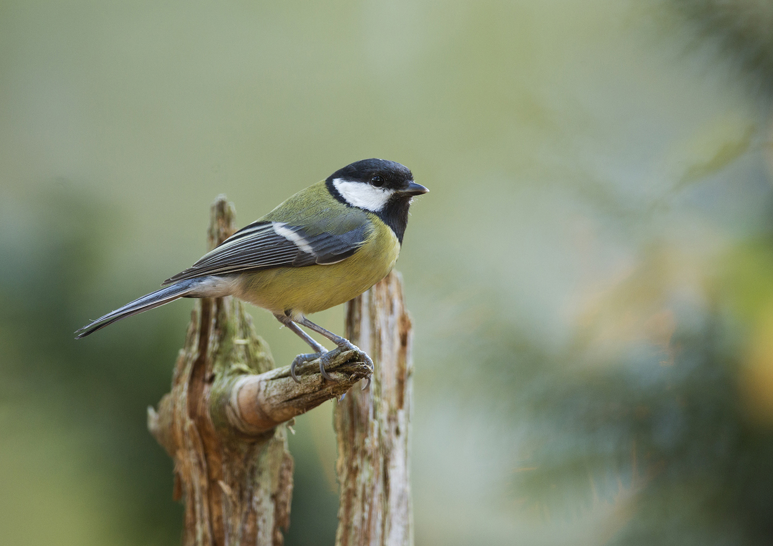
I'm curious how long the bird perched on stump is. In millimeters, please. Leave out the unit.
129

